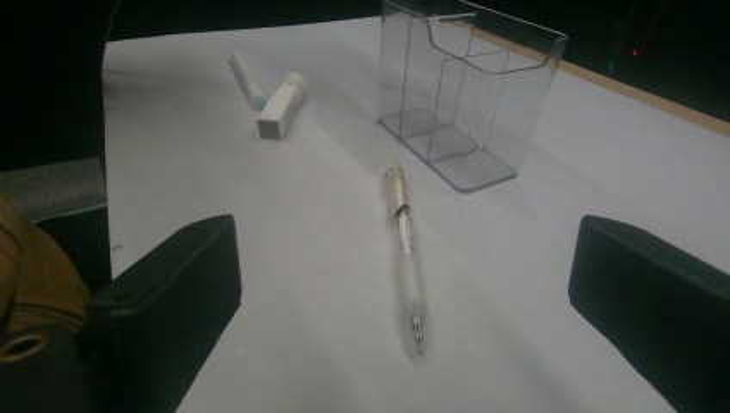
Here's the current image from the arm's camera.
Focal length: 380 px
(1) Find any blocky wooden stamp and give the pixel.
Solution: The camera can't see the blocky wooden stamp from here.
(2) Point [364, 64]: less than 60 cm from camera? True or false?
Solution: true
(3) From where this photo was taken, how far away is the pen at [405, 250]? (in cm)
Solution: 21.5 cm
